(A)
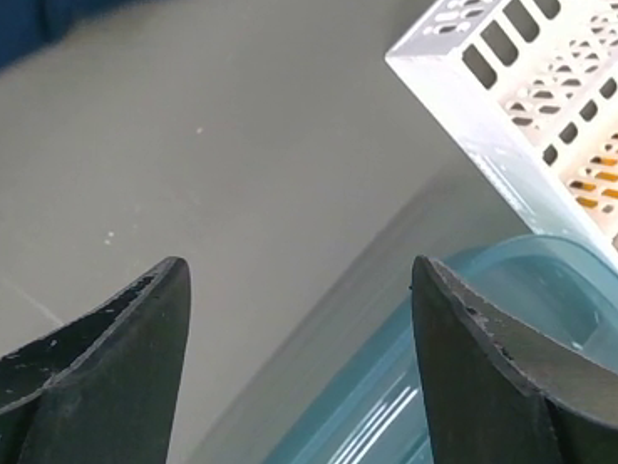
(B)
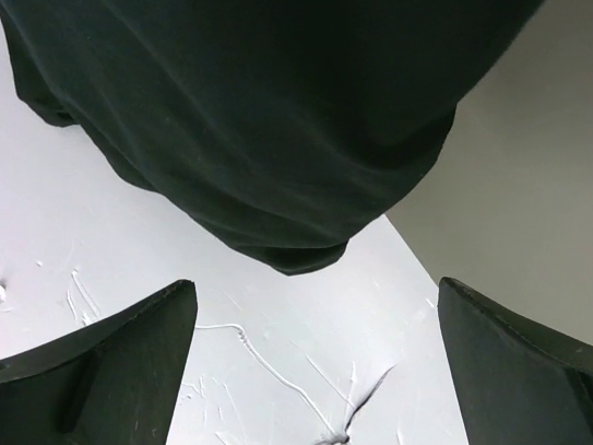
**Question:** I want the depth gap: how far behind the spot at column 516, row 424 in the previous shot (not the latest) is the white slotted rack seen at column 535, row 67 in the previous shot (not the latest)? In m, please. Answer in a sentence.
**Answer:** The white slotted rack seen at column 535, row 67 in the previous shot (not the latest) is 0.377 meters farther back.

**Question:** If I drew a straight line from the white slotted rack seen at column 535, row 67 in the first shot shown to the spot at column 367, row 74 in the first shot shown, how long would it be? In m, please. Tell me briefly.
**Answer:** Straight line: 0.124 meters.

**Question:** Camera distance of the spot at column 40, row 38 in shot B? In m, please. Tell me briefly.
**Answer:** It's 0.173 meters away.

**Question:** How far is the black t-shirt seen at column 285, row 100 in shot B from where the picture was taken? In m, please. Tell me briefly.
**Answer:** Maybe 0.104 meters.

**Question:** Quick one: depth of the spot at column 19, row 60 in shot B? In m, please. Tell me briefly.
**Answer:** 0.222 meters, roughly.

